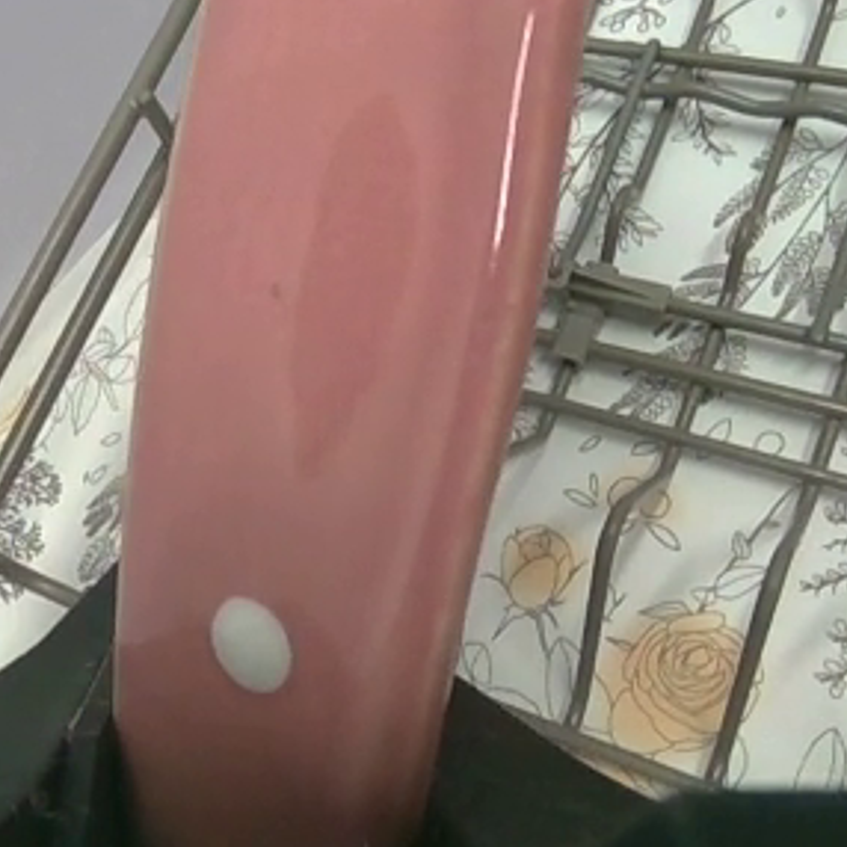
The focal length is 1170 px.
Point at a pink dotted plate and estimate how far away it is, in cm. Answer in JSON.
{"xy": [377, 114], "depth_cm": 7.2}
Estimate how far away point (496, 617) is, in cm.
25.7
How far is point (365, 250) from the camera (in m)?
0.07
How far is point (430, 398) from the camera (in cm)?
7.2
